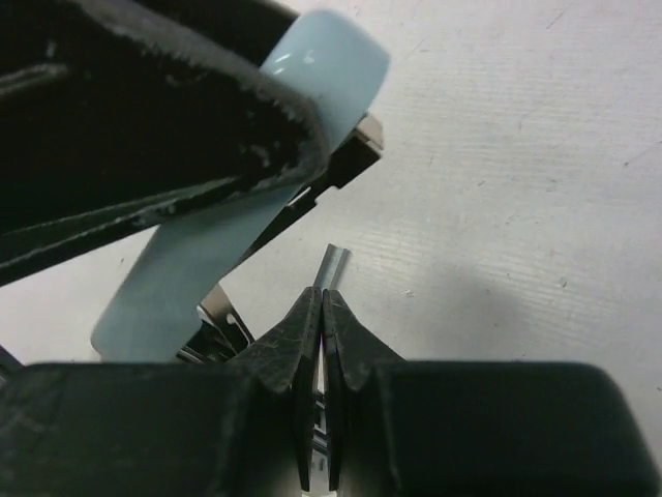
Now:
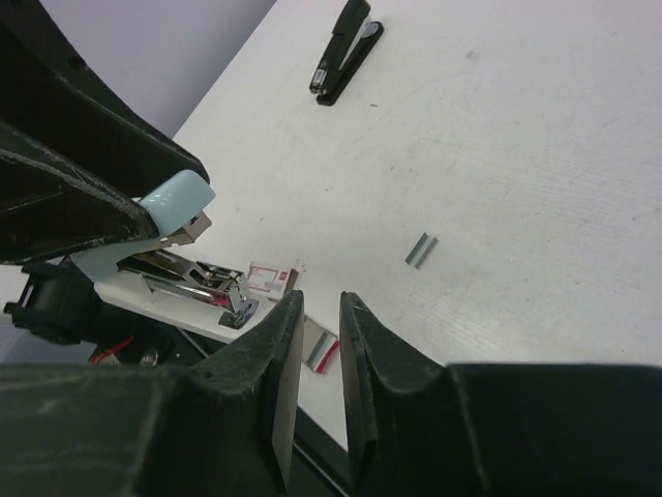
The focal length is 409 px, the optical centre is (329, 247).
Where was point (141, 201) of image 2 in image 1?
moved
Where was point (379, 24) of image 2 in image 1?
out of view
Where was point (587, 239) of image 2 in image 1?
[562, 211]
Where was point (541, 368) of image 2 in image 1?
on the gripper
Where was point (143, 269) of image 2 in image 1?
moved
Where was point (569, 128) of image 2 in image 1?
[498, 44]
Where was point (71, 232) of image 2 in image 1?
moved
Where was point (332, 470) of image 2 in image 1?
out of view
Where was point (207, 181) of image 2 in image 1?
moved
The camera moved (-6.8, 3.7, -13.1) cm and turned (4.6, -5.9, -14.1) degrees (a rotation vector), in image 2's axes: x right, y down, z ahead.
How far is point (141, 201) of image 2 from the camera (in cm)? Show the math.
Match in image 1: it moved, so can't triangulate
Depth by eye ≈ 15.3 cm
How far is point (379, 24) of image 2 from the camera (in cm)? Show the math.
Match in image 1: out of view, so can't triangulate
Depth by eye ≈ 57.9 cm
